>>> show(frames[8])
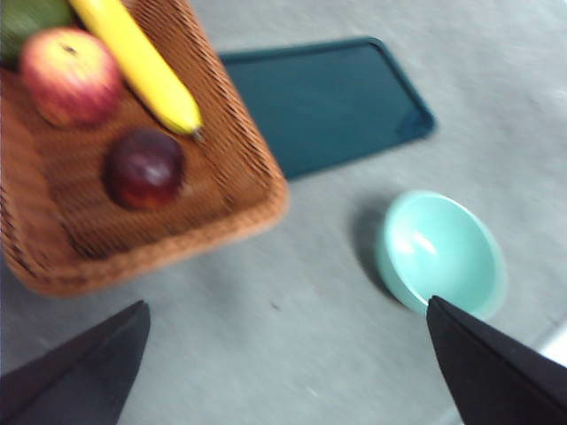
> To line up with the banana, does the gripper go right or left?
Left.
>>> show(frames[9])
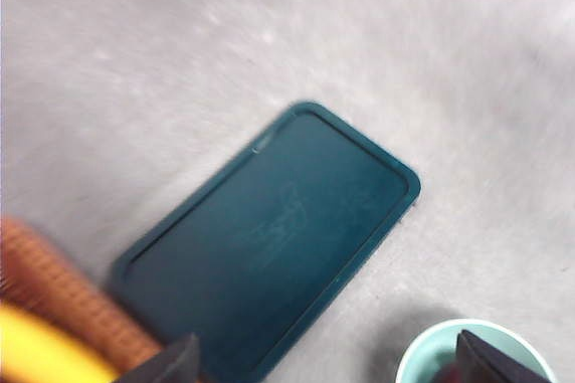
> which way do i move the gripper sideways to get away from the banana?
Right.
